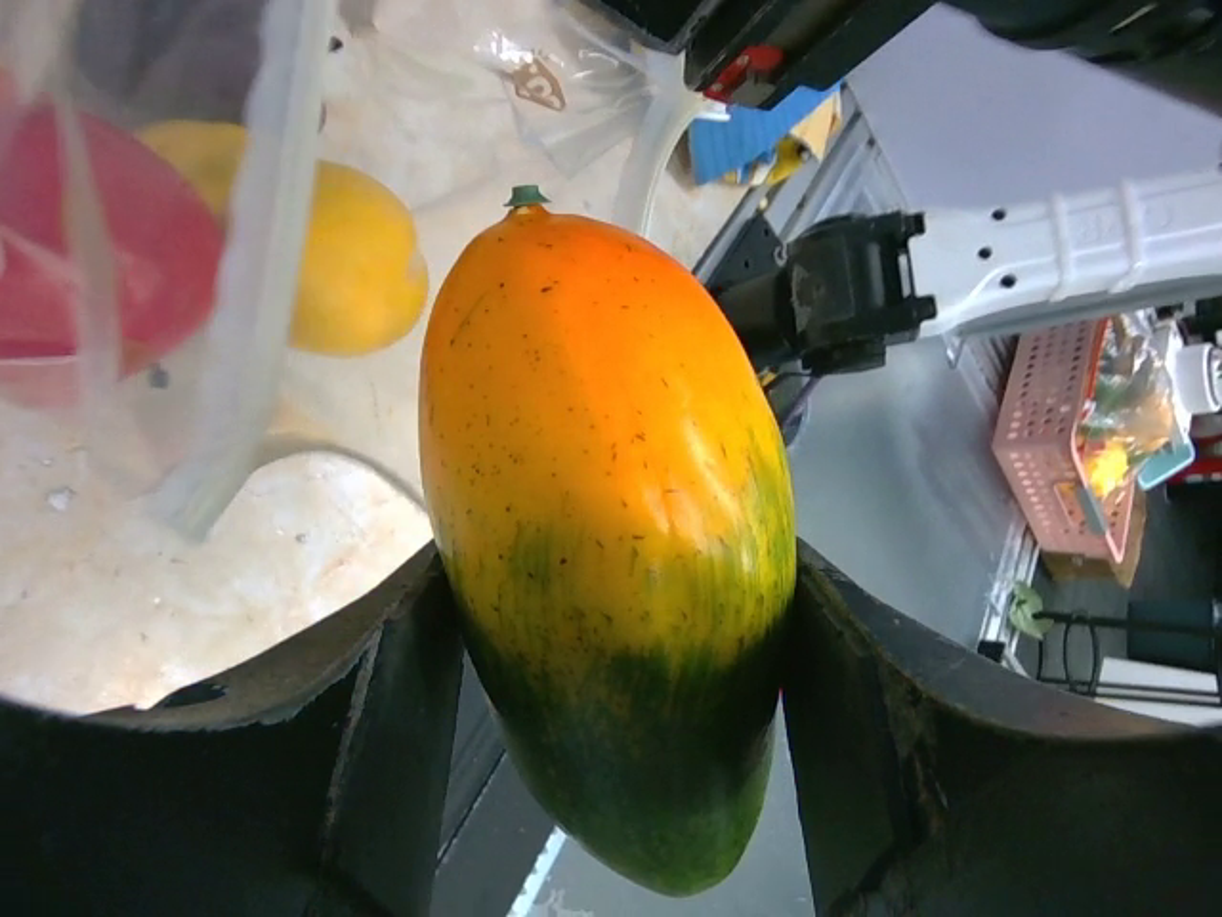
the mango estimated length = 12 cm
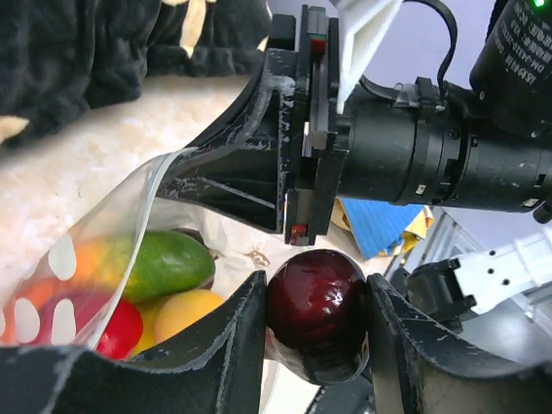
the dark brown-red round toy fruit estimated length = 4 cm
